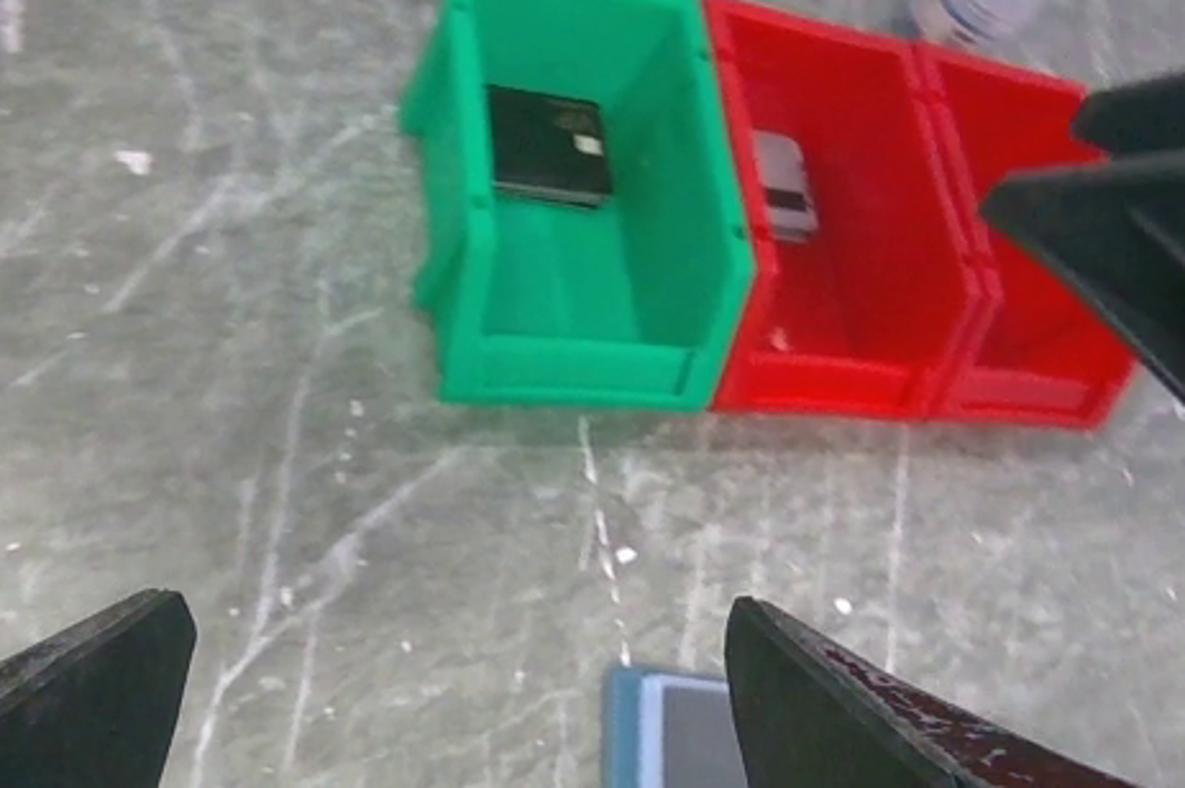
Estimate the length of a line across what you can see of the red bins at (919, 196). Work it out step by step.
True size ≈ 18.3 cm
Edge pixels: (910, 417), (926, 43)
Size in the image = √((926 − 910)² + (417 − 43)²) = 374 px
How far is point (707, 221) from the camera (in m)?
0.415
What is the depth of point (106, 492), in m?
0.362
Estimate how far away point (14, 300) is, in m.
0.372
